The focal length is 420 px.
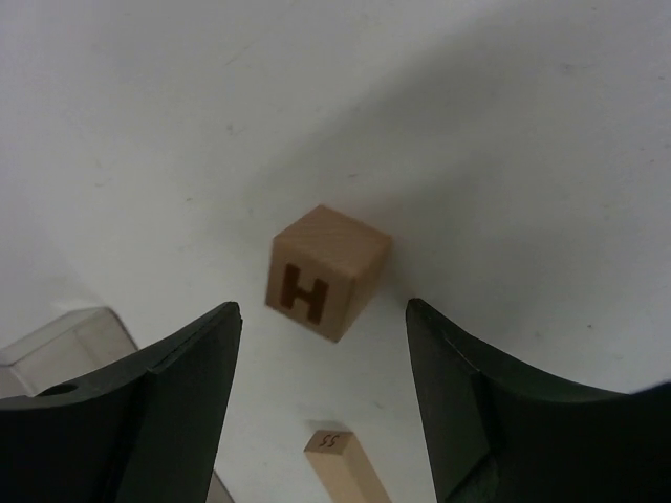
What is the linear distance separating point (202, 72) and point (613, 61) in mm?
129

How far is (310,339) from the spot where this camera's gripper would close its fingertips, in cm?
4.6

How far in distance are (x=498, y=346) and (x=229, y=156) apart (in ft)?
0.41

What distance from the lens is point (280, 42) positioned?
0.13 meters

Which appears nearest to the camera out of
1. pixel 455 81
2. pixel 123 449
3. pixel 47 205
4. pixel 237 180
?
pixel 123 449

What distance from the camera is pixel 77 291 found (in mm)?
284

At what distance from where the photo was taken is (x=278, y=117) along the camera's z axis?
145 millimetres

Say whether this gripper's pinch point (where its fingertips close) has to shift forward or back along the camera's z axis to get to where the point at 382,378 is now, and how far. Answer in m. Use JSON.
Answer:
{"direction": "forward", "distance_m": 0.031}

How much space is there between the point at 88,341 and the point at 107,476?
0.731 ft

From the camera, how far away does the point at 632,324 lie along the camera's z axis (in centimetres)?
12.0

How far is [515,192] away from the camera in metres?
0.12

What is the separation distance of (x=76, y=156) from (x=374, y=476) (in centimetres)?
22.6

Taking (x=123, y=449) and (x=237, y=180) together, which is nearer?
(x=123, y=449)

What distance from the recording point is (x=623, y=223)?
10.9cm

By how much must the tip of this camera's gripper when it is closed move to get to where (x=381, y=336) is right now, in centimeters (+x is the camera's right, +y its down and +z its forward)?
(2.3, 1.4, 2.0)

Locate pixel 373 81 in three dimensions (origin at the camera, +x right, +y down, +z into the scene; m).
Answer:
(0.011, -0.052, 0.124)

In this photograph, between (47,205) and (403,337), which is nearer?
(403,337)

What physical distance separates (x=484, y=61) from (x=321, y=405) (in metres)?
0.17

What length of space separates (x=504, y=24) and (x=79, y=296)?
0.989 ft

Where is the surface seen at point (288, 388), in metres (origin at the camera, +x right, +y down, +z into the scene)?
(-0.025, 0.070, 0.216)

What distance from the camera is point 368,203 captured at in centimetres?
14.4

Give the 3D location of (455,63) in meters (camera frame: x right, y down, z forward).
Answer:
(0.032, -0.051, 0.111)

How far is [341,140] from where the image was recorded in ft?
0.45

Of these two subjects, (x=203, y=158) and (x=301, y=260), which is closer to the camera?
(x=301, y=260)

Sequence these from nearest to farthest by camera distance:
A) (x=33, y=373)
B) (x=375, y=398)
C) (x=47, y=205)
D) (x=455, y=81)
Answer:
(x=455, y=81) < (x=375, y=398) < (x=33, y=373) < (x=47, y=205)

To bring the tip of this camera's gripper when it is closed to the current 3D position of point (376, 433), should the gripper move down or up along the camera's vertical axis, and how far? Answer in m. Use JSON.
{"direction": "down", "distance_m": 0.067}

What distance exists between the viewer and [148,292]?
0.24 m
